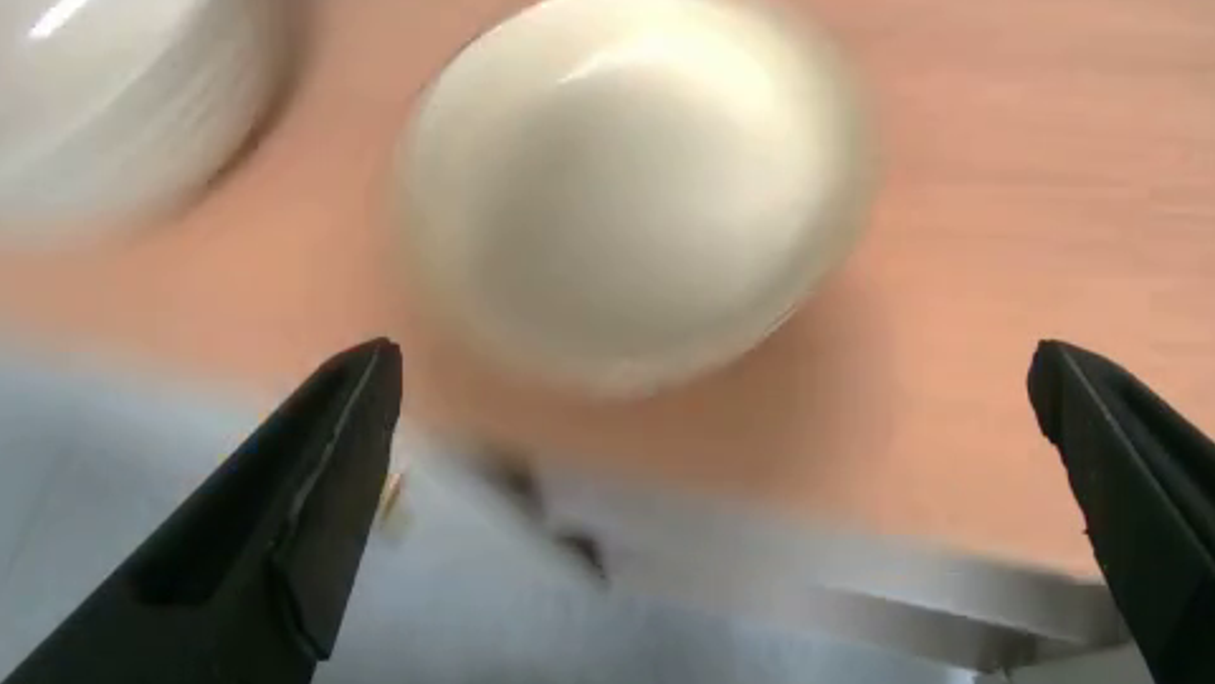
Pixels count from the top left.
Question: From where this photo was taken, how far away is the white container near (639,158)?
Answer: around 27.5 centimetres

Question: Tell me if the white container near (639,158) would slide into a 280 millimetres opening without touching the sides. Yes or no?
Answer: yes

